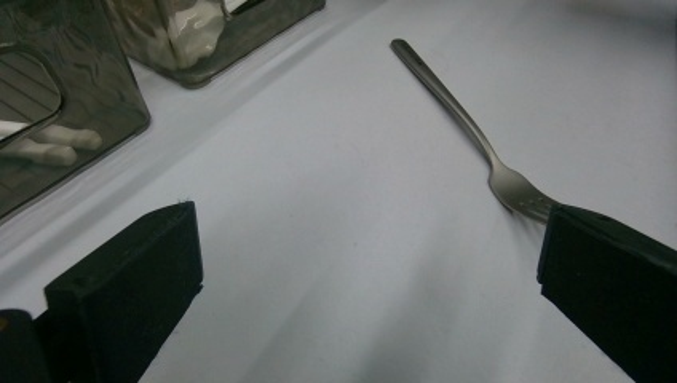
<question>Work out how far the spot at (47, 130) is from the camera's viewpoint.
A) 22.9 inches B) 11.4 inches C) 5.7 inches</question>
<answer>C</answer>
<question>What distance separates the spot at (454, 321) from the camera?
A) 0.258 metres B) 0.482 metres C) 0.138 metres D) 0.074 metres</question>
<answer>C</answer>
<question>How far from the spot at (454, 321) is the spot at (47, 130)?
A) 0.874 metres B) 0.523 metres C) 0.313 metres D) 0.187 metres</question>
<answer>D</answer>
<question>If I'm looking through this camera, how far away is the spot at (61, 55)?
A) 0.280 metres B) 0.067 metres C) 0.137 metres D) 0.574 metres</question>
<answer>C</answer>
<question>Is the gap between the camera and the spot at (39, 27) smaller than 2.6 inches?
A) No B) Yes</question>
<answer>A</answer>
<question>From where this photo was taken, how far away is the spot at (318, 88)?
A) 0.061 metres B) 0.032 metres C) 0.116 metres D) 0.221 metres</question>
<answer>D</answer>
